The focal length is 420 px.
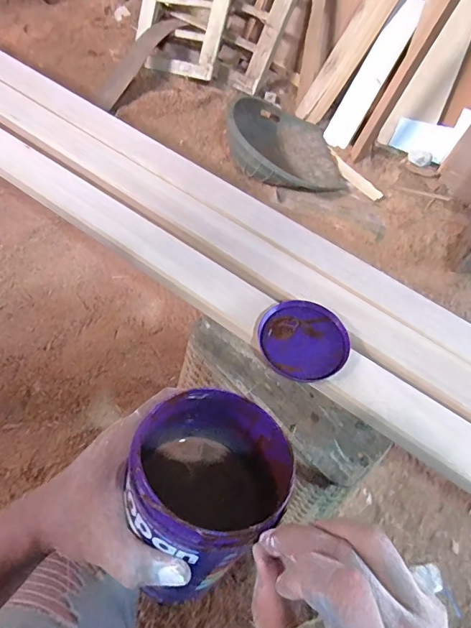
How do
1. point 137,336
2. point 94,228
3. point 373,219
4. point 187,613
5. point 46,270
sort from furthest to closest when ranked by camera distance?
point 373,219 → point 46,270 → point 137,336 → point 187,613 → point 94,228

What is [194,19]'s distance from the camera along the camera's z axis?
1772 mm

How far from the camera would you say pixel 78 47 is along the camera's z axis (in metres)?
1.791

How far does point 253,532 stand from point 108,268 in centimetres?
104.3

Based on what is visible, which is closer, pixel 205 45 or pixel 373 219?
pixel 373 219

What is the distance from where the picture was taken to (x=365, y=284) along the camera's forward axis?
23.09 inches

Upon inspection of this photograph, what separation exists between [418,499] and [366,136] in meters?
1.152

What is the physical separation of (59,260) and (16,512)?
98.1cm

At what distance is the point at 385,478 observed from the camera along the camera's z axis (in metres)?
0.917

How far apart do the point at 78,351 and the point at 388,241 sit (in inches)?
37.48

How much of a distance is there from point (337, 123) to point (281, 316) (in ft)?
4.205

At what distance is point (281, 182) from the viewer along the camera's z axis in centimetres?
135.7

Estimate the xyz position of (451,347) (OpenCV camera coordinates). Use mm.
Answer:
(279, 43, 537)

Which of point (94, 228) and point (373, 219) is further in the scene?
point (373, 219)

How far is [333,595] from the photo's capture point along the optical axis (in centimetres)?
18.2

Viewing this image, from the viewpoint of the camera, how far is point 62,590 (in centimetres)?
50.4

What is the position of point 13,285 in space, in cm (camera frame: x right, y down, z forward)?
(-59.4, -7.6, 111.3)

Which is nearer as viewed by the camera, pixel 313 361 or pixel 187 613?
pixel 313 361

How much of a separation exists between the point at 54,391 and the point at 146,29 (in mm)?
1630

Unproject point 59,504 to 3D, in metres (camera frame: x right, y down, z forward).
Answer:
(-0.128, 0.138, 0.302)

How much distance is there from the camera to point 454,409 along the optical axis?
1.602 ft

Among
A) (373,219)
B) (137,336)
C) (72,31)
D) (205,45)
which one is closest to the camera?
(137,336)

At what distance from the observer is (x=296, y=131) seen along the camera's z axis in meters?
1.539
